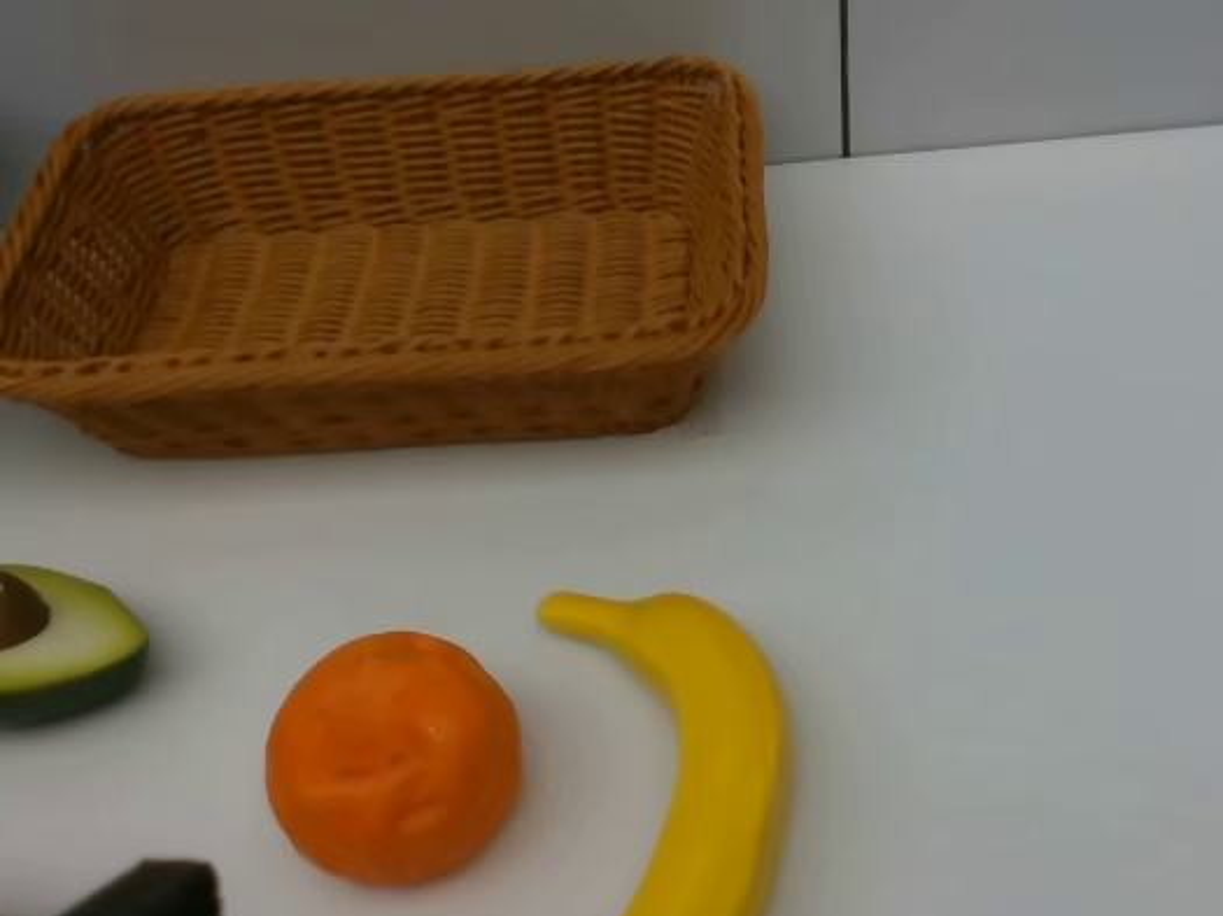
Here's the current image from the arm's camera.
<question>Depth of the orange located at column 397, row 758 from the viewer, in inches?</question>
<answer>~15.6 in</answer>
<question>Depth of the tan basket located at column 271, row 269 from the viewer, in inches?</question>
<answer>~24.3 in</answer>
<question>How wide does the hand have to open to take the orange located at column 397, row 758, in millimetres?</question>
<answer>~72 mm</answer>
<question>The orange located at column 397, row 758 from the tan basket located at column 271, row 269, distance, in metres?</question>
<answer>~0.307 m</answer>
